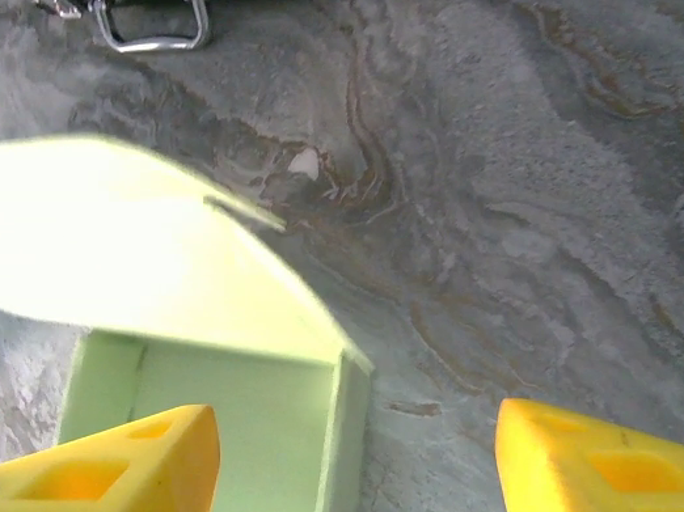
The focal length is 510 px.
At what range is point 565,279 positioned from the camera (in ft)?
0.748

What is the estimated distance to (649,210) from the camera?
221 mm

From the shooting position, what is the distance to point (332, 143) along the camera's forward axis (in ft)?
0.971

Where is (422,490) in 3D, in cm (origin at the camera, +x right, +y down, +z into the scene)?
(3.6, 10.4, 23.1)

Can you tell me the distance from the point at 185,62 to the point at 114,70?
0.233 ft

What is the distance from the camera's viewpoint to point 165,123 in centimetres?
35.5

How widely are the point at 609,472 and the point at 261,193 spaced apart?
25.9 cm

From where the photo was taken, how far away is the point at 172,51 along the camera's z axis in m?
0.372

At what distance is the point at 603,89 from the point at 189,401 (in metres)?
0.272

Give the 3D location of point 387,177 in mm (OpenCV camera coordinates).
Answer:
(25, -43, 276)

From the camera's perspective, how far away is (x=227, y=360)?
0.945 ft

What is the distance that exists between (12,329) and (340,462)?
0.277m

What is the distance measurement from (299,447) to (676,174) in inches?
8.55

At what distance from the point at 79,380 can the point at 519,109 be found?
0.269 m

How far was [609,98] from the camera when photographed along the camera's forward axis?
239 millimetres

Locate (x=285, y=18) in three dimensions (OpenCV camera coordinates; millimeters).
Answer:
(-38, -159, 336)

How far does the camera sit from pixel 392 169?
10.88 inches

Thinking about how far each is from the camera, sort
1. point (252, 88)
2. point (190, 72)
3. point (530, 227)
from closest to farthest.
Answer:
point (530, 227) → point (252, 88) → point (190, 72)

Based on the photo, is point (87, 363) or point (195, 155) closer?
point (87, 363)

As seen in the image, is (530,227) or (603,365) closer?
(603,365)

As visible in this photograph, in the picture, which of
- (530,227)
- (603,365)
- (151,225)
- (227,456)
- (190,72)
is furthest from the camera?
(190,72)

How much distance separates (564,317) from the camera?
0.737 ft

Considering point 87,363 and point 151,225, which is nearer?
point 151,225
